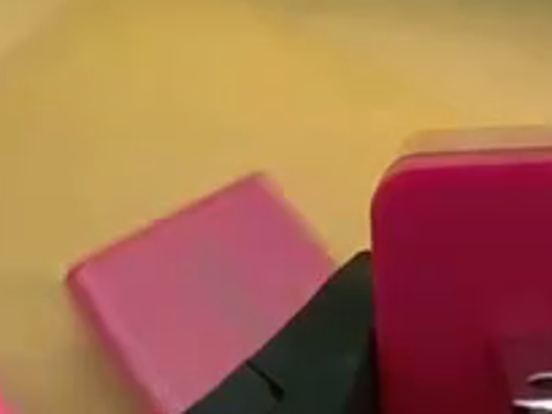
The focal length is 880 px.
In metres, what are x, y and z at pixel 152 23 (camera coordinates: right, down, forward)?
(-0.032, -0.050, 0.242)

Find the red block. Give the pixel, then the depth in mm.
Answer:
[523,345], 76 mm

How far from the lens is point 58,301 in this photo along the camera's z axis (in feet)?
0.655

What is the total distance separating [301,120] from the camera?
23.1 centimetres

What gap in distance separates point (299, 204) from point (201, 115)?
0.035 m

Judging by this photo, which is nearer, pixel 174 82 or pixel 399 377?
pixel 399 377

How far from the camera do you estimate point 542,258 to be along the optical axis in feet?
0.247

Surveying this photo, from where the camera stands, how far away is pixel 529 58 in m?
0.215

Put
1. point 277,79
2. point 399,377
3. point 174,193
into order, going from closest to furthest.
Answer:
point 399,377
point 174,193
point 277,79

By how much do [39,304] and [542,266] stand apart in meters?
0.144

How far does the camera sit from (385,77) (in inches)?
9.46

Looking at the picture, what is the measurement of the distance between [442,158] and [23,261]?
14.5 cm

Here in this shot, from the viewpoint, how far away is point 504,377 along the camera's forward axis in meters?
0.075

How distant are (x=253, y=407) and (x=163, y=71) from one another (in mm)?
174

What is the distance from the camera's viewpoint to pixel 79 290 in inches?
6.66

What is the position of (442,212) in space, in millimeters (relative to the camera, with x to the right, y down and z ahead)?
(15, 0, 76)

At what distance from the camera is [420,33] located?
0.229 meters

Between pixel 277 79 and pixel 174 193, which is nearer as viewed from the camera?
pixel 174 193
